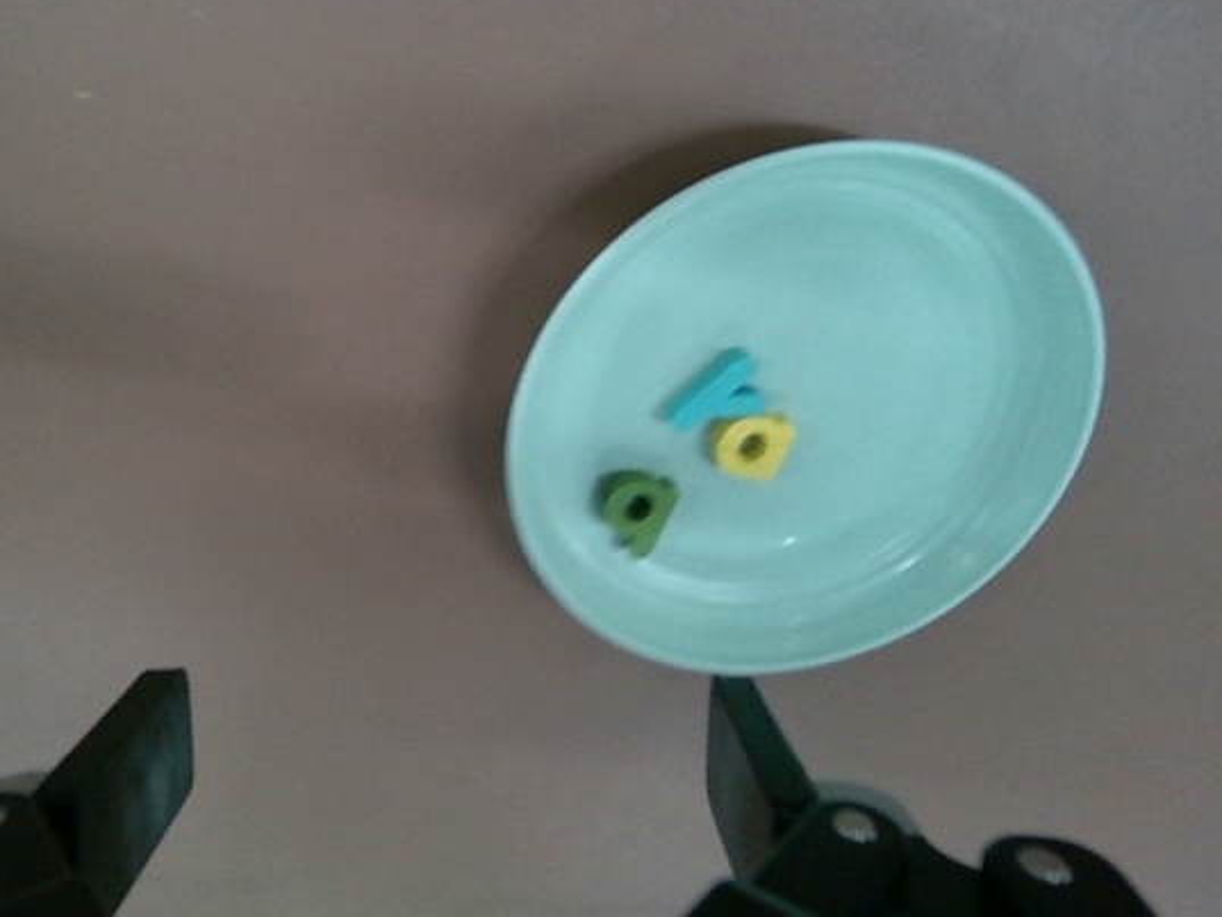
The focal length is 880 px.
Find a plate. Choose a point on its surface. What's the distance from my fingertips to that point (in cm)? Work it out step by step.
Where the fingertips would meet: pixel (457, 695), depth ≈ 16.4 cm
Plate: pixel (911, 303), depth ≈ 29.3 cm
Ahead = object depth - fingertip depth = 29.3 - 16.4 = 12.9 cm
Right of the fingertips ≈ 14.3 cm
Down from the fingertips ≈ -8.3 cm
Distance = √(ahead² + right² + down²) = √(12.9² + 14.3² + (-8.3)²) = 21.0 cm
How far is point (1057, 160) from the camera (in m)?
0.280
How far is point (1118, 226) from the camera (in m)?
0.293
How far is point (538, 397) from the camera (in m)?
0.279
